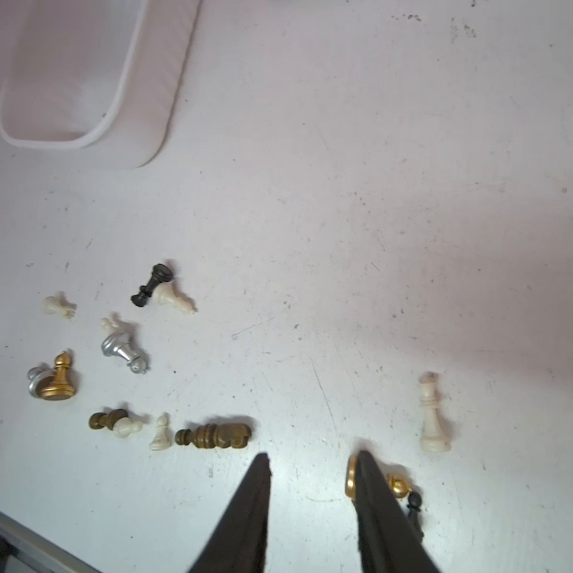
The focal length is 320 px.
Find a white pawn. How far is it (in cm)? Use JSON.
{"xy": [433, 442], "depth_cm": 19.9}
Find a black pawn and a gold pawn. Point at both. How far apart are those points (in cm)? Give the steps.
Black pawn: at (163, 275), depth ≈ 28.7 cm
Gold pawn: at (58, 390), depth ≈ 29.6 cm
Gap in the image plane ≈ 14.2 cm
Depth gap = 29.6 - 28.7 = 0.9 cm
Straight-line distance = √(gap in the image plane² + depth gap²) = √(14.2² + 0.9²) = 14.2 cm
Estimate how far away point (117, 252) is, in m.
0.326
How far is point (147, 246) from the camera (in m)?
0.315
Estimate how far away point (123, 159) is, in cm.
31.3
